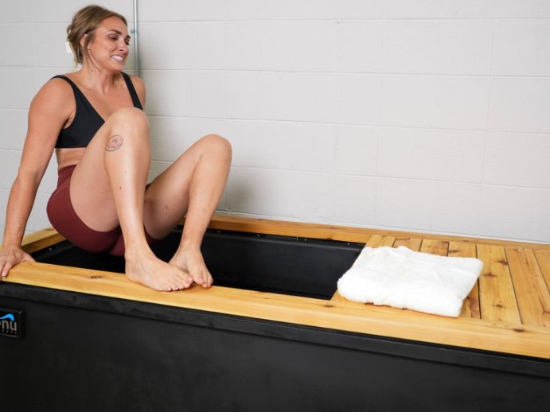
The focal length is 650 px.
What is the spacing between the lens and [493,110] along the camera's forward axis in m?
2.23

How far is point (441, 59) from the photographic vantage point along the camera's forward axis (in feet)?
7.38

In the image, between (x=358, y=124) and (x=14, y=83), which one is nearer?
(x=358, y=124)

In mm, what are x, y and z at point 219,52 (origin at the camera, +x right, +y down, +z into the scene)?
(-219, -606, 2548)

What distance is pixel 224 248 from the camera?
242cm

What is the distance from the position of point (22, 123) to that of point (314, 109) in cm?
136

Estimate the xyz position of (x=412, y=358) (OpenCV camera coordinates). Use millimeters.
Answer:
(319, 353, 1485)

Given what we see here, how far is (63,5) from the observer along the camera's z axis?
2751 millimetres

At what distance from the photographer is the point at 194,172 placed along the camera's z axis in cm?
202

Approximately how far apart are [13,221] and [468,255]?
4.59 feet

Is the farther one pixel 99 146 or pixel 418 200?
pixel 418 200

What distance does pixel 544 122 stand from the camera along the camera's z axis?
2.18 meters

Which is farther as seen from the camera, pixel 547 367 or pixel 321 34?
pixel 321 34

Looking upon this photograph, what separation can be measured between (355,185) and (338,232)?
24 centimetres

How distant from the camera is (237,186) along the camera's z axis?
262 cm

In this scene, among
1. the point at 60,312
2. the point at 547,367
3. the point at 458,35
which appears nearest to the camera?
the point at 547,367

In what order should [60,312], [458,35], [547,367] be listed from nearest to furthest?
[547,367] → [60,312] → [458,35]

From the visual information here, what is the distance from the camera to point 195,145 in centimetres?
204

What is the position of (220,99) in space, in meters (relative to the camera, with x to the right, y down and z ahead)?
(-0.22, -0.43, 2.59)

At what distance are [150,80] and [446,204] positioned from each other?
128cm

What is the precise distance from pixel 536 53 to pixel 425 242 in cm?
74

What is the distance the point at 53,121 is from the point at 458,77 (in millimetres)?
1365

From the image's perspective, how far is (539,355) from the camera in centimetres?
139
